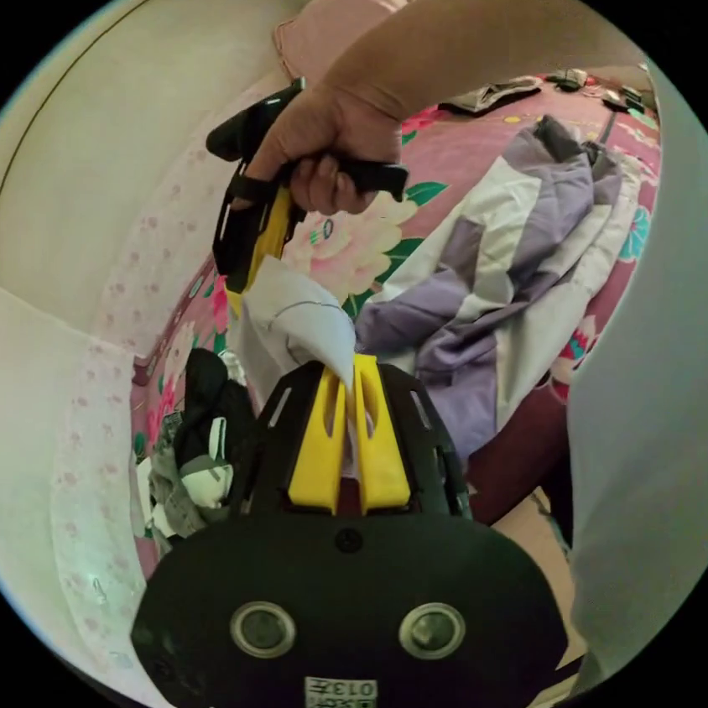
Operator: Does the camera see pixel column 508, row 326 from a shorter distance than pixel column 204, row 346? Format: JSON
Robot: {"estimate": true}
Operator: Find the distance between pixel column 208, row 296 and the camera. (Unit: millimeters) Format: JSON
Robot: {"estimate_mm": 1160}
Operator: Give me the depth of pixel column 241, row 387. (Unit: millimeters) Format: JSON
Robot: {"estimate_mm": 593}
